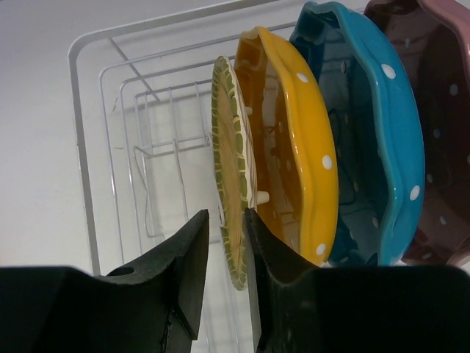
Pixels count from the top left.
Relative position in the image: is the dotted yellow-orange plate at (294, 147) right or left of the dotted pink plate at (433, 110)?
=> left
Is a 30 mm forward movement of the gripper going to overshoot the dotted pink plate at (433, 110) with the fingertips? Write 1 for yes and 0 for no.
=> 0
